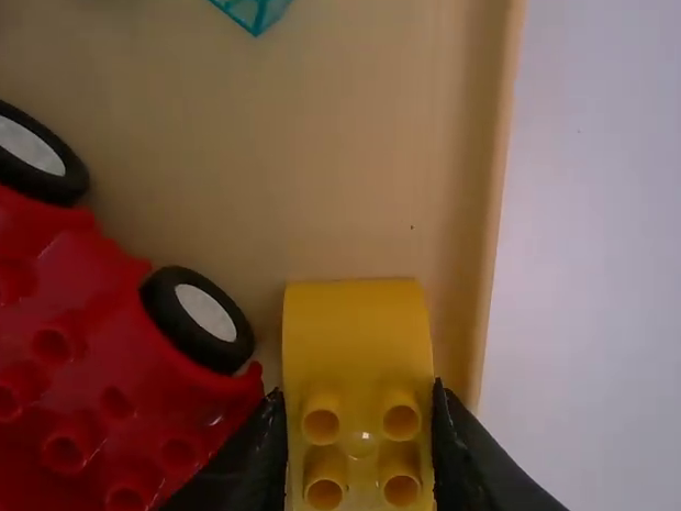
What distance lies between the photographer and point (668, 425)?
0.120 metres

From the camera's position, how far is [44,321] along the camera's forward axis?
81mm

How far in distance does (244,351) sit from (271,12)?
74 millimetres

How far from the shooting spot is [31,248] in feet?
0.258

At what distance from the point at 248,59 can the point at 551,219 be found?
83 mm

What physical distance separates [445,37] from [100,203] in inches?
3.50

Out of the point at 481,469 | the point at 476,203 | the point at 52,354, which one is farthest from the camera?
the point at 476,203

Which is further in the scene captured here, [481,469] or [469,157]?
[469,157]

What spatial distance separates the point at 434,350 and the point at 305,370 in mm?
39

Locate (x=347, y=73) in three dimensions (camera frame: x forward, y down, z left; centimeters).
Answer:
(9.7, -4.1, -0.2)

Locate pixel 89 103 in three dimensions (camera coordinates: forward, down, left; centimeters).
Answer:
(9.8, -3.4, 5.7)

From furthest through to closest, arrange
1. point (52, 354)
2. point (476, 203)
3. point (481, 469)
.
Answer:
point (476, 203) → point (52, 354) → point (481, 469)

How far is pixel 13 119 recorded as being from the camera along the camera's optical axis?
0.286 feet

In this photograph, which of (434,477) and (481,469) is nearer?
(481,469)

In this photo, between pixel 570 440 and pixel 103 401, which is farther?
pixel 570 440

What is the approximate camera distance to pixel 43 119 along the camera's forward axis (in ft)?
0.323

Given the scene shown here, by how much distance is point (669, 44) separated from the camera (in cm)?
10.0

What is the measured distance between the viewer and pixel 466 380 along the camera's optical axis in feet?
0.368

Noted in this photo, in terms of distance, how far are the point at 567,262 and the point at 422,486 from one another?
0.218ft

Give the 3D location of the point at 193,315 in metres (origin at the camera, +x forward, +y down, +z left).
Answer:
(0.090, 0.013, 0.031)

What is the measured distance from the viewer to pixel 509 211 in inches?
4.21

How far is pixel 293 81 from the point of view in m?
0.098

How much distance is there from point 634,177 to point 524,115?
3.3 cm
